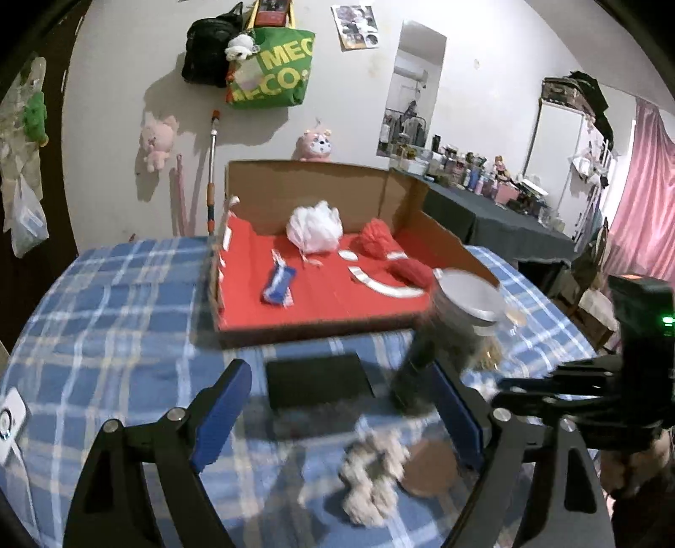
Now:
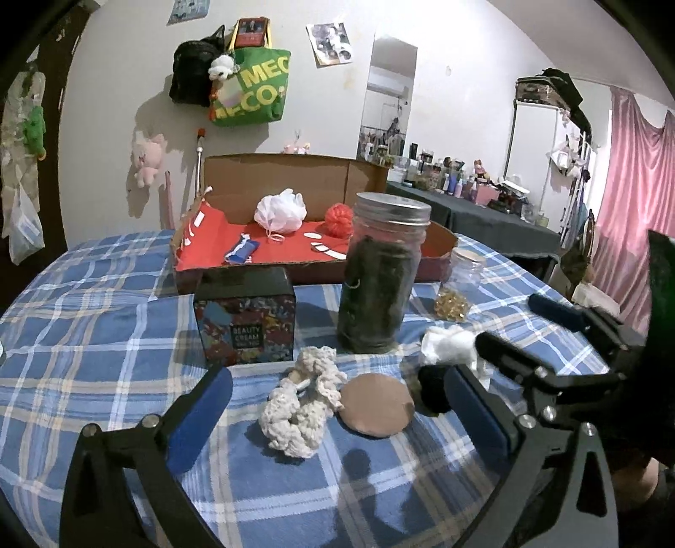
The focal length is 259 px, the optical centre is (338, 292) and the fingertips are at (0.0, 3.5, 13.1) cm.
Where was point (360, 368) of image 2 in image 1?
[415, 435]
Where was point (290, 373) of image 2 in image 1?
[355, 448]
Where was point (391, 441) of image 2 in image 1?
[438, 499]
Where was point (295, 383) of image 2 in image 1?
[362, 459]
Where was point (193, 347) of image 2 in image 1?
[252, 418]
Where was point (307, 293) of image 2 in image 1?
[357, 345]
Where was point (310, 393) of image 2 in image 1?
[377, 469]
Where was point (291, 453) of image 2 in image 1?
[370, 526]
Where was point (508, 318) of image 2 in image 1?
[533, 366]
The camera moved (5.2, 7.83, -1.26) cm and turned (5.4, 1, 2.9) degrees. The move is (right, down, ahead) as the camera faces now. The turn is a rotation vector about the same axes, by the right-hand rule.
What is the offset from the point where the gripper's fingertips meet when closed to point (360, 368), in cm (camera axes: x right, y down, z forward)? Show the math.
Match in image 1: (415, 435)
Lens distortion: too large to triangulate
Depth by eye ≈ 19.4 cm
Right of the camera ≈ 1.8 cm
Down from the camera ≈ 5.9 cm
Offset = (right, down, depth) - fingertips = (1.8, 5.9, 19.4) - (0.0, 3.5, 13.1) = (1.8, 2.4, 6.3) cm
If I closed now, would that point be between the fingertips? no
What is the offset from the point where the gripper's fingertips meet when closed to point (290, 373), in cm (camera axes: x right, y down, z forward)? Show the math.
Match in image 1: (355, 448)
Lens distortion: too large to triangulate
Depth by eye ≈ 17.1 cm
Right of the camera ≈ -3.3 cm
Down from the camera ≈ 5.6 cm
Offset = (right, down, depth) - fingertips = (-3.3, 5.6, 17.1) - (0.0, 3.5, 13.1) = (-3.3, 2.1, 4.0) cm
If I closed now, would that point be between the fingertips? no
